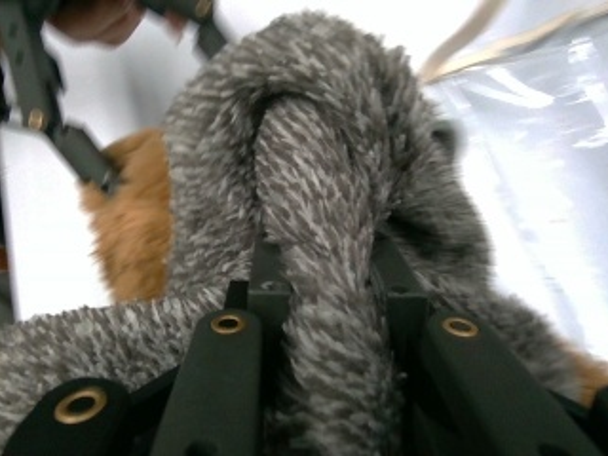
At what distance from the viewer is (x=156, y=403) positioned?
6.2 centimetres

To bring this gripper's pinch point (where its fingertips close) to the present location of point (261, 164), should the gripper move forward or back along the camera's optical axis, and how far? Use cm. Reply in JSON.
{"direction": "back", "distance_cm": 2.3}

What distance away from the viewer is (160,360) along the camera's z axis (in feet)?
0.27

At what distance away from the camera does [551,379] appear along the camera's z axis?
8.4cm

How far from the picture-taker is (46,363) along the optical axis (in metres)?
0.08

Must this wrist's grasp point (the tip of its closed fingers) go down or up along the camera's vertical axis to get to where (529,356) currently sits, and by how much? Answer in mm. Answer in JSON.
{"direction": "down", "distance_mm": 20}

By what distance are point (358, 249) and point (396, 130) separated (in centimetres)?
2.8

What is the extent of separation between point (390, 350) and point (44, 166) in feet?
0.94

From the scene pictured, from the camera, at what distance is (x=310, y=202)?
0.274 ft

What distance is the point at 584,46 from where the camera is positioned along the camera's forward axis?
10.98 inches

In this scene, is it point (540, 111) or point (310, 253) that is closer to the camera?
point (310, 253)

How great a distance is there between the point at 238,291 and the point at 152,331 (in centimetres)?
2.0

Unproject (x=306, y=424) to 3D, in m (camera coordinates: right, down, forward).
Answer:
(0.000, 0.032, 0.068)

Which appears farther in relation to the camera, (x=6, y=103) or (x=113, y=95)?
(x=113, y=95)

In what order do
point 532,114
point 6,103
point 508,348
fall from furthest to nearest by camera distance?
point 532,114 > point 6,103 > point 508,348

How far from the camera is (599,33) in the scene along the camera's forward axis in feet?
0.93

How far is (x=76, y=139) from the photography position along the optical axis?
0.16 m

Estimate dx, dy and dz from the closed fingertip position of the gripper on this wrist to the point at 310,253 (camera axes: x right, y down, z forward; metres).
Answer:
(-0.001, -0.001, -0.031)

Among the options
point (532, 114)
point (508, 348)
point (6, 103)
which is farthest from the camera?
point (532, 114)

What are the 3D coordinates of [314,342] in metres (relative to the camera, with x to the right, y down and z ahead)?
(0.002, 0.020, 0.072)

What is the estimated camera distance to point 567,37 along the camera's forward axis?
0.28 m

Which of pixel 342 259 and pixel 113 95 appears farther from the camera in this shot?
pixel 113 95

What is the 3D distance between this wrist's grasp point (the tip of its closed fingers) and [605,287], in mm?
187

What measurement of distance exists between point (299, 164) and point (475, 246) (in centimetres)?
5.2

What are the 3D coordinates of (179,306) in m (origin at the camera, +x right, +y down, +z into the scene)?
(-0.028, 0.017, 0.090)

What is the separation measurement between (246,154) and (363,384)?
0.05 metres

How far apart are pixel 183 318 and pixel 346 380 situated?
39 mm
